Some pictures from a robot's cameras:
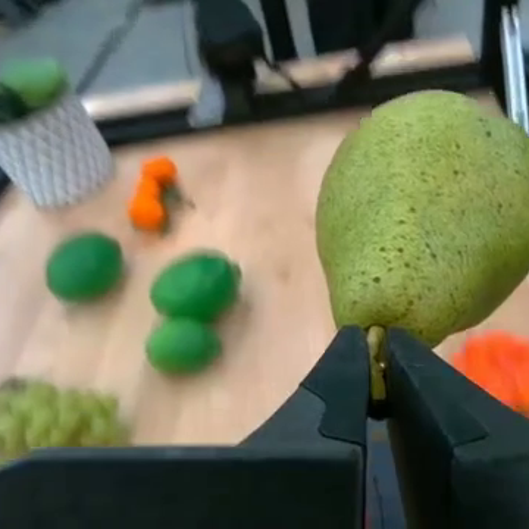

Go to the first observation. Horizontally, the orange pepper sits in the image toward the right.
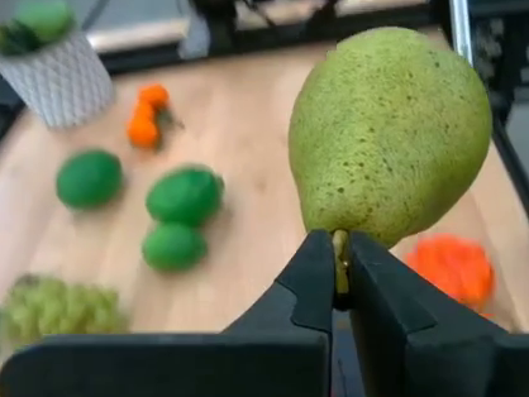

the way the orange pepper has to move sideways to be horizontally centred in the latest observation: left.
